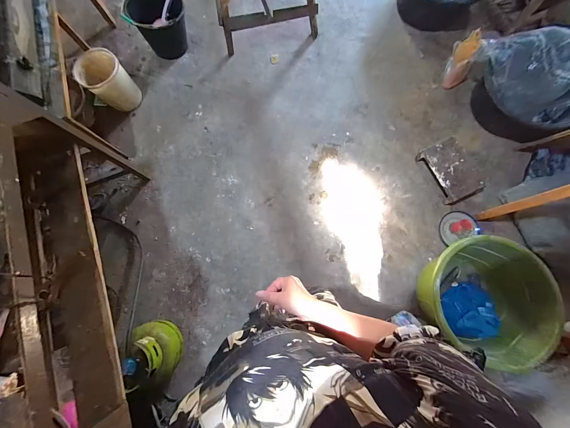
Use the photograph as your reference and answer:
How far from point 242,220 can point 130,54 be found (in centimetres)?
132.9

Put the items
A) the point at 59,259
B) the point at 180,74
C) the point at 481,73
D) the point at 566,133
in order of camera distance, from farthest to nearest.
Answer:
the point at 180,74 > the point at 481,73 > the point at 566,133 > the point at 59,259

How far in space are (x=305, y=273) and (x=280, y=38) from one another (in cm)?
142.3

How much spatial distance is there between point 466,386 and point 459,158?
1.39 metres

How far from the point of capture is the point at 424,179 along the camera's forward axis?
1330 millimetres

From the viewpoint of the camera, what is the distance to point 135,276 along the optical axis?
4.217 ft

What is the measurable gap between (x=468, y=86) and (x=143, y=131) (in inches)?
74.24

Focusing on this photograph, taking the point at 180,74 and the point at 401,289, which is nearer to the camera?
the point at 401,289

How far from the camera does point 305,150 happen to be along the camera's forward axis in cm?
140.9

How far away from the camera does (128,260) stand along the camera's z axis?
51.85 inches

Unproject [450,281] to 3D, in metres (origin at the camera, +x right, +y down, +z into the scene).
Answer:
(0.805, 0.328, 1.189)

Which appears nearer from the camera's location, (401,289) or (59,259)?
(59,259)

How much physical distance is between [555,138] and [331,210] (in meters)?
1.17

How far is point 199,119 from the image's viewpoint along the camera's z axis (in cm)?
146.2

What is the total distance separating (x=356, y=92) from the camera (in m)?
1.47

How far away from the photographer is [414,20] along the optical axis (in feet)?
5.47

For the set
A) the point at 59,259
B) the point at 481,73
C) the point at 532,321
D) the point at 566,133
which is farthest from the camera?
the point at 481,73

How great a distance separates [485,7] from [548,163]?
3.584 ft

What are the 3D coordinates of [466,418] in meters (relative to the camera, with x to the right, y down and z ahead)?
(0.120, 0.135, 0.161)

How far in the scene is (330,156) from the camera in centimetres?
140.5

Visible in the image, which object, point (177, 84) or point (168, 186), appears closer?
point (168, 186)

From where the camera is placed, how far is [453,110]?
1.42 m

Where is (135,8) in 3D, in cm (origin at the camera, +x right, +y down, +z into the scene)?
(-82.7, -114.2, 135.9)
